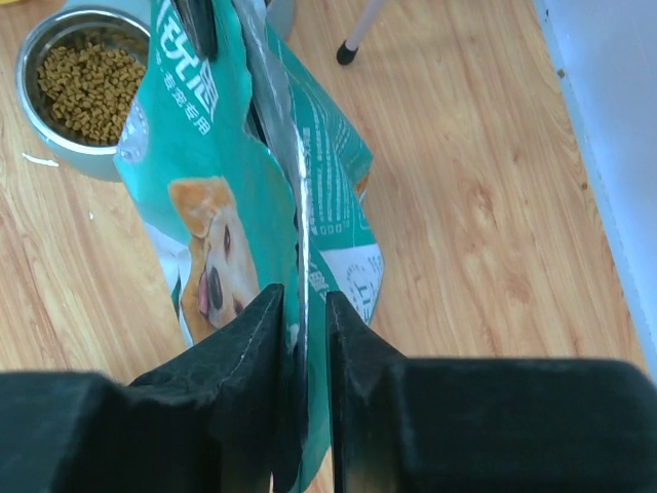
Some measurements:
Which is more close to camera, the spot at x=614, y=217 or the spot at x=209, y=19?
The spot at x=209, y=19.
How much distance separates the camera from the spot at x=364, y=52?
49.9cm.
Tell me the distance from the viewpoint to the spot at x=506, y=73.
53.8cm.
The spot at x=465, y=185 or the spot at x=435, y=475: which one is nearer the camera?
The spot at x=435, y=475.
